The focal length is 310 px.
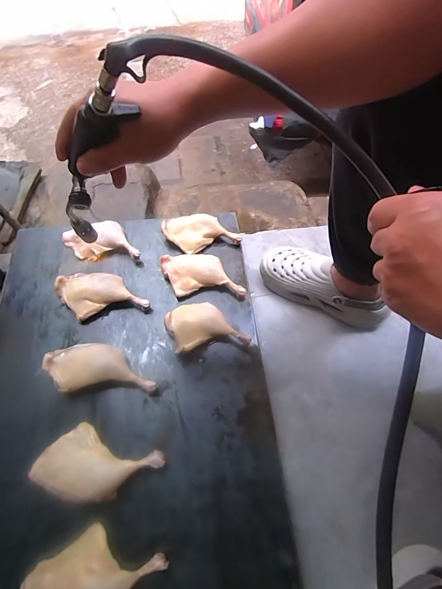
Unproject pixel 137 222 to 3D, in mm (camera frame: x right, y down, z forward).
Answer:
(-195, -170, 736)

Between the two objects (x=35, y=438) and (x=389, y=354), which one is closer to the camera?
(x=35, y=438)

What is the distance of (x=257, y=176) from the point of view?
5.484 feet

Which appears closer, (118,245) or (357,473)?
(357,473)

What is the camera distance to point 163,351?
0.566 meters

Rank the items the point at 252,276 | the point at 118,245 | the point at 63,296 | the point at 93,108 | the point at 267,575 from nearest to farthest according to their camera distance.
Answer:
the point at 93,108
the point at 267,575
the point at 63,296
the point at 118,245
the point at 252,276

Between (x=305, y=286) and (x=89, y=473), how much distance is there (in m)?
0.492

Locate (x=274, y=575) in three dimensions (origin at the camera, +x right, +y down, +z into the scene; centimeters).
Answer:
(7.0, 36.7, 41.0)

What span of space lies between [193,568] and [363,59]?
1.957ft

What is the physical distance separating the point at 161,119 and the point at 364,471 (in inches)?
23.68

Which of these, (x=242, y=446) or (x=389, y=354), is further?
(x=389, y=354)

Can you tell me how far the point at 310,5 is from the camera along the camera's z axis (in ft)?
0.822

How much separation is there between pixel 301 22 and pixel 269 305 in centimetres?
50.3

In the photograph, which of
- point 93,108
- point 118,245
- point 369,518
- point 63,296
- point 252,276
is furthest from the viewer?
point 252,276

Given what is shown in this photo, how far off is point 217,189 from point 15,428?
86.4 cm

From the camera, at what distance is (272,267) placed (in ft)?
2.192

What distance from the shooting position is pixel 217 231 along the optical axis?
681 mm

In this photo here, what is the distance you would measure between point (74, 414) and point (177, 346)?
19.6cm

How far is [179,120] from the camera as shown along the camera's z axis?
0.919ft

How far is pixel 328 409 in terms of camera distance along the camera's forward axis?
0.577 metres

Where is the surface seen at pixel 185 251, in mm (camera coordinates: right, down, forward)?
(-76, -92, 674)

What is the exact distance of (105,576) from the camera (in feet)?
1.319

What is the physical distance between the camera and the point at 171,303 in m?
0.619
